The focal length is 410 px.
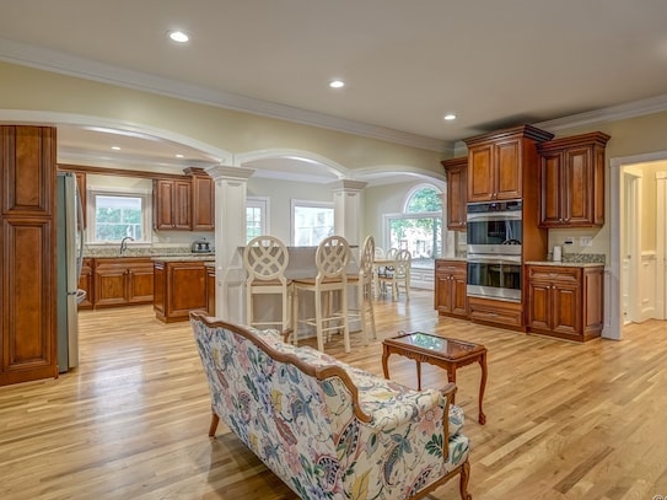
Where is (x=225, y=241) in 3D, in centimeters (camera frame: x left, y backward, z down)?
(119, -455, -9)

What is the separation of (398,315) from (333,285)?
2426 mm

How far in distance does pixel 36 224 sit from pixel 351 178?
11.6ft

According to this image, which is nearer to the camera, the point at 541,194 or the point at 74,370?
the point at 74,370

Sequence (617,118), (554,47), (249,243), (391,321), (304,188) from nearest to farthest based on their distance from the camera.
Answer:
(554,47) < (249,243) < (617,118) < (391,321) < (304,188)

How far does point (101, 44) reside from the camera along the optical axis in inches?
132

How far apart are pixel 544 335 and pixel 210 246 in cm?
627

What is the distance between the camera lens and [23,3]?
2757mm

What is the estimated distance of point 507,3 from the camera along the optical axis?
2725 millimetres

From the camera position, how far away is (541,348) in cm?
459

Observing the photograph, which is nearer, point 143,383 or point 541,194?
point 143,383

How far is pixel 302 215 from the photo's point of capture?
10272mm

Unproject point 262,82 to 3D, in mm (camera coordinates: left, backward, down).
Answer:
(719, -4169, -1686)

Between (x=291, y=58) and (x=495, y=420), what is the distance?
3.29m

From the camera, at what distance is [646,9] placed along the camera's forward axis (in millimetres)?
2820

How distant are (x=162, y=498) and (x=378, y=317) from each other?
4.72 m

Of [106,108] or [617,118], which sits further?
[617,118]

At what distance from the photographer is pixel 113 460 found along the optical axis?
7.58ft

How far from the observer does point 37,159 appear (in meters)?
3.50

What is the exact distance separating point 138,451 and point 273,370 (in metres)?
1.40

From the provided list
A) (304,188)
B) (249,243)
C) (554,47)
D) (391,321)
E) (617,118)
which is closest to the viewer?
(554,47)

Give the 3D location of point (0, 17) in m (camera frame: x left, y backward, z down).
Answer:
(2.36, -2.94, -1.64)

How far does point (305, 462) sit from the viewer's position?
5.24 feet
